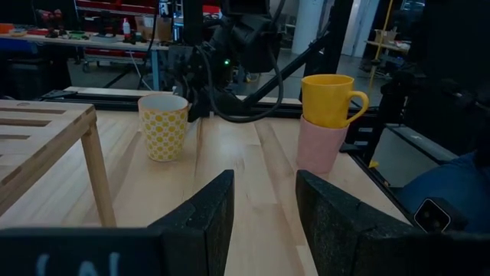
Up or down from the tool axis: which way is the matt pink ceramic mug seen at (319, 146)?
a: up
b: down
b
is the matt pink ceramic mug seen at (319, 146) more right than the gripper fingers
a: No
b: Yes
b
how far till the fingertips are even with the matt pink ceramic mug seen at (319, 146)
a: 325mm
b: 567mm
a
